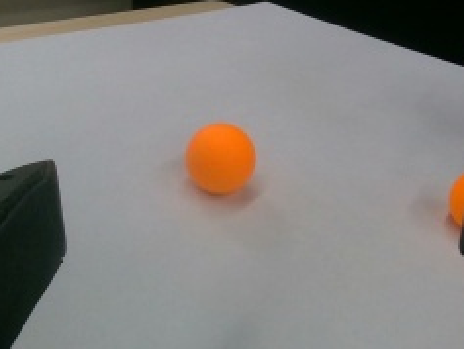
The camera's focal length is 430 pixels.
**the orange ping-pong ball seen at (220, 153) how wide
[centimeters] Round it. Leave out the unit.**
4

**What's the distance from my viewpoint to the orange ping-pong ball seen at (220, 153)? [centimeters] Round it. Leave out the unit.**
23

